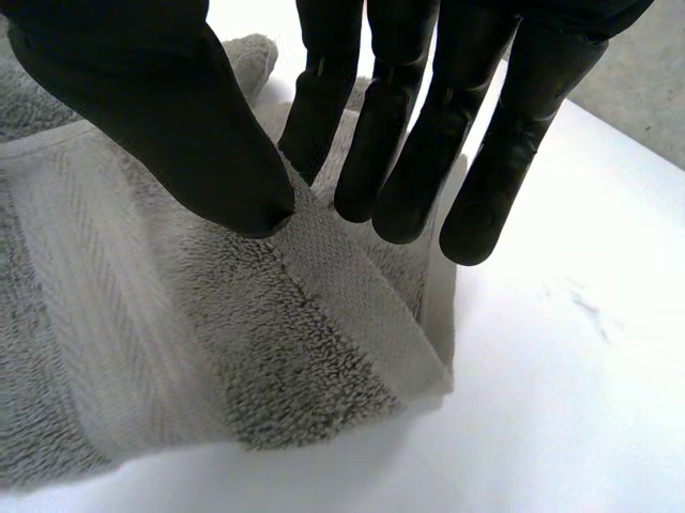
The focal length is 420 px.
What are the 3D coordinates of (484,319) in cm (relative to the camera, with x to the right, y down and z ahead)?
(7.7, 3.5, 22.4)

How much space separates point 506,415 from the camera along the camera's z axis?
0.628 ft

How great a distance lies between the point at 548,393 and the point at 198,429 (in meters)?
0.16

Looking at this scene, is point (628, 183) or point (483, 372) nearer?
point (483, 372)

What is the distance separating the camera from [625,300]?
27.7cm

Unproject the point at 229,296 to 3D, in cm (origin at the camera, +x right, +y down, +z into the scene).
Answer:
(-4.6, 1.9, 17.9)

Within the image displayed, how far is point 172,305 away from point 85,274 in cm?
4.0

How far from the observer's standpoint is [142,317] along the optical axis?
16.9 cm

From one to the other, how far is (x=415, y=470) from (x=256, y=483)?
62mm

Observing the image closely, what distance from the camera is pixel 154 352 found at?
0.535ft

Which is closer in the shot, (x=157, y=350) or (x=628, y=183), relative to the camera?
(x=157, y=350)

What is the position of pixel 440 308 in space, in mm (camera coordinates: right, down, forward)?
(52, 28, 217)

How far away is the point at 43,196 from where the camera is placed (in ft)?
0.63

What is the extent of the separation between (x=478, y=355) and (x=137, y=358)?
0.15 meters

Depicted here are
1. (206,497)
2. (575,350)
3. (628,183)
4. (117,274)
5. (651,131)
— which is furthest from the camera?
(651,131)

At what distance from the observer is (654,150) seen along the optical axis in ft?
1.71

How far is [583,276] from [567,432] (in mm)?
122

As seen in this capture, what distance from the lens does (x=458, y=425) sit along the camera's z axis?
18.1cm

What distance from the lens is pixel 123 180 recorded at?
0.658 feet

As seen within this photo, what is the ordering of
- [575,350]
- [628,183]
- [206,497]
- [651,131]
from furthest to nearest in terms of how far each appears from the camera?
[651,131]
[628,183]
[575,350]
[206,497]

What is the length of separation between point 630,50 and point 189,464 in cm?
61.5

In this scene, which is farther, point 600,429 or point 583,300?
point 583,300

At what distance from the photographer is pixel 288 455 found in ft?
0.51
